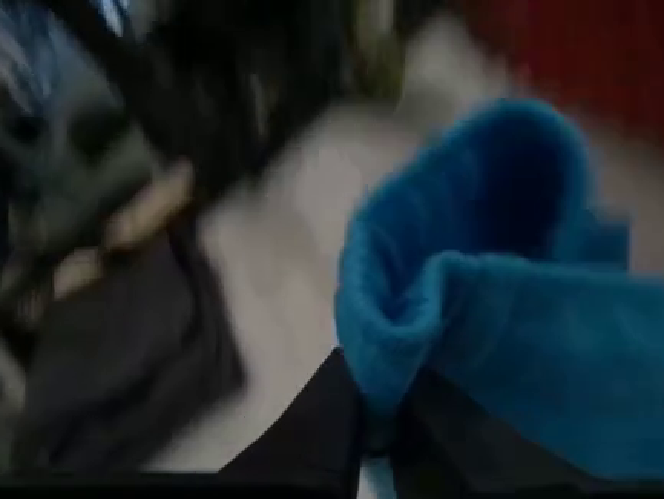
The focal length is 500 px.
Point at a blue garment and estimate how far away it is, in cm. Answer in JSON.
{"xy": [644, 370], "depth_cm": 12.5}
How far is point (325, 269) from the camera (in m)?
0.500
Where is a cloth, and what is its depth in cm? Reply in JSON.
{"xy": [137, 363], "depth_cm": 48.4}
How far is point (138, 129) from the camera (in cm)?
58.6
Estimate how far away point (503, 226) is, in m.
0.121
